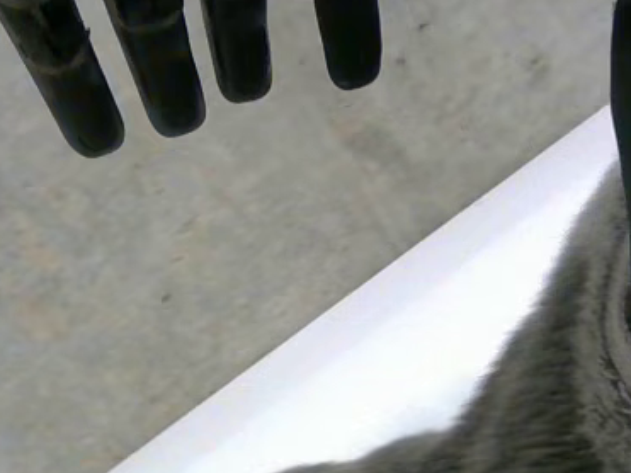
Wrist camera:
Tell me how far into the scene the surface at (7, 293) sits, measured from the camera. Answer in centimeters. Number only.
60.6
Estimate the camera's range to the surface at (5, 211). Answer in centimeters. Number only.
60.2
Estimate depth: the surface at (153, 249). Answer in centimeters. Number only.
62.0
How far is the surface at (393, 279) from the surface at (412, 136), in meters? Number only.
0.142
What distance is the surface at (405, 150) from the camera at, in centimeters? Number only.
64.5
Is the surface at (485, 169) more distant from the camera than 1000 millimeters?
no
